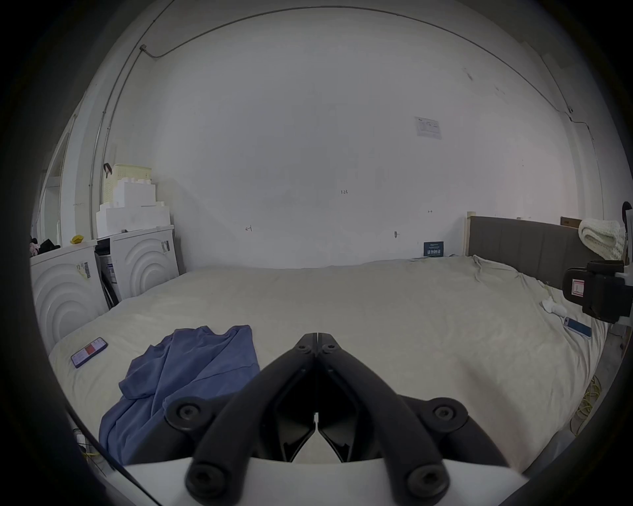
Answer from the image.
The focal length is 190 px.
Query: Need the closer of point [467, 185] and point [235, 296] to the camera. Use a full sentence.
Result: In the comparison between point [467, 185] and point [235, 296], the closer to the camera is point [235, 296].
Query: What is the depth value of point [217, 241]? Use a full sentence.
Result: Point [217, 241] has a depth from the camera of 1220mm.
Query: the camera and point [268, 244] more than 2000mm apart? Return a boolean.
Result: false
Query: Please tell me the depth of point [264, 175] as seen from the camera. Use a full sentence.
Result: The camera is separated from point [264, 175] by 1123mm.
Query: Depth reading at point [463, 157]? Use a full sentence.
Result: From where the picture was taken, point [463, 157] is about 1021mm away.
